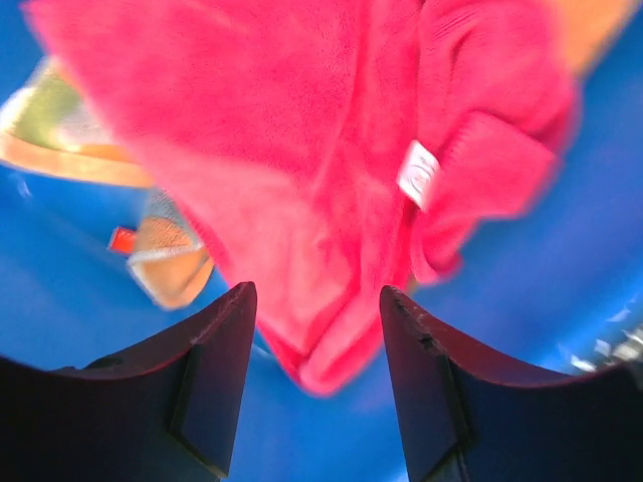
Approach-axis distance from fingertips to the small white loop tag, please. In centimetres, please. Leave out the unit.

7.8

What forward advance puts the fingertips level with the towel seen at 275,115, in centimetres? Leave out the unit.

9.6

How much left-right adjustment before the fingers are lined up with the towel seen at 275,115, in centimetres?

left 2.3

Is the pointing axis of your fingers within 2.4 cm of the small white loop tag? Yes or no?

no

